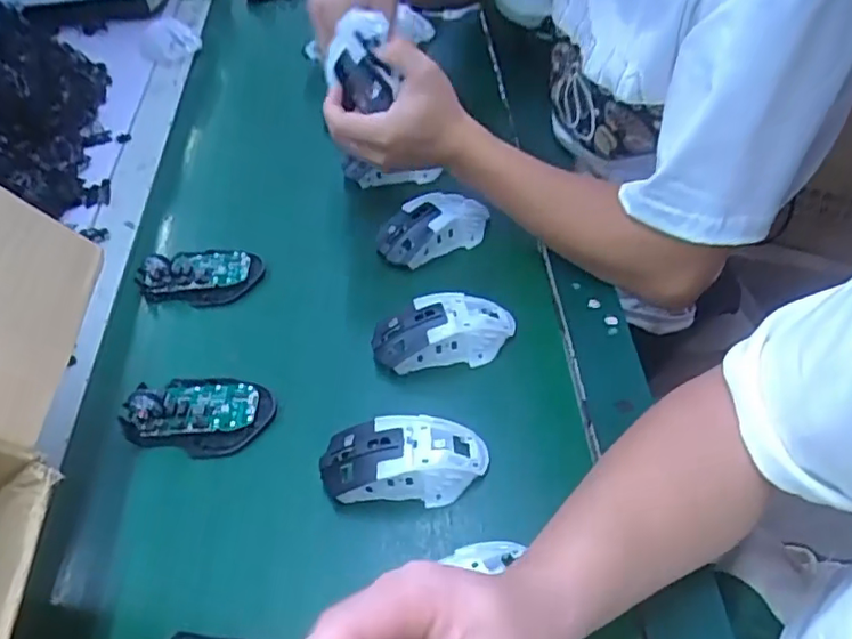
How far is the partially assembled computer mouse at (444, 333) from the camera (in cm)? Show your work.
Edge pixels: (371, 341), (515, 326)
Real size ≈ 11.9 cm
Size in pixels = √((515 - 371)² + (341 - 326)²) = 145 px
Focal length ≈ 680 px
Distance = focal length × real size / size in pixels = 680 × 11.9 / 145 = 55.8 cm
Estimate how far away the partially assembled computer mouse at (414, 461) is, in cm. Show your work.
Edge pixels: (321, 457), (488, 466)
Real size ≈ 12.0 cm
Size in pixels = √((488 - 321)² + (466 - 457)²) = 167 px
Distance = focal length × real size / size in pixels = 680 × 12.0 / 167 = 48.9 cm
